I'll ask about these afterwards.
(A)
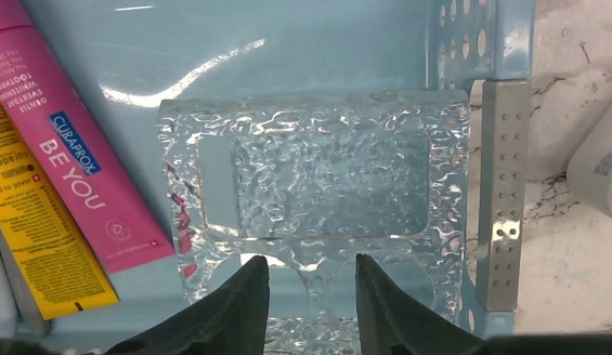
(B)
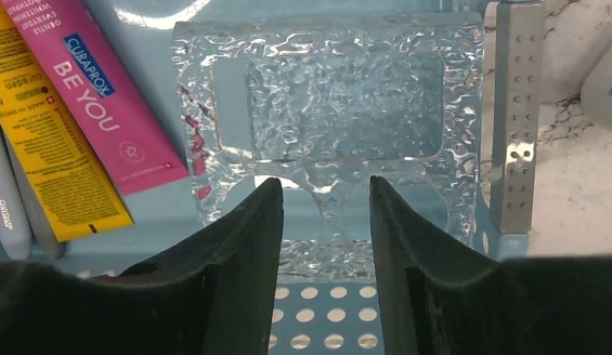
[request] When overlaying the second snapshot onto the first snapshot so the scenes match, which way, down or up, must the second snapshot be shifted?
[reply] down
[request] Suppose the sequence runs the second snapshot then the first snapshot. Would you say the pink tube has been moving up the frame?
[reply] no
